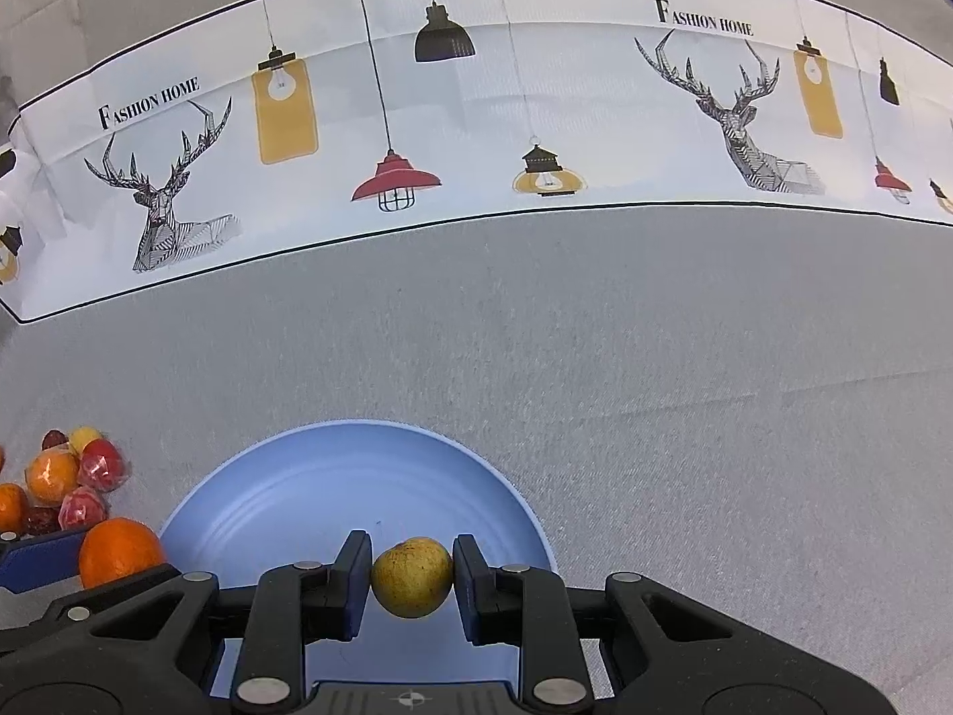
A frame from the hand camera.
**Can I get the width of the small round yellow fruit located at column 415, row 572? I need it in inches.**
approx. 0.9 inches

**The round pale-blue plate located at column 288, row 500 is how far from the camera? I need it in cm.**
approx. 25.4 centimetres

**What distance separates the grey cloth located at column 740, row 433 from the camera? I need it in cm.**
approx. 23.8 centimetres

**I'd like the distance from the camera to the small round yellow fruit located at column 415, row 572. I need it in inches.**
approx. 5.0 inches

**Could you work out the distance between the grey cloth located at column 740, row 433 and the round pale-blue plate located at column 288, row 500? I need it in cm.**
approx. 24.9 centimetres

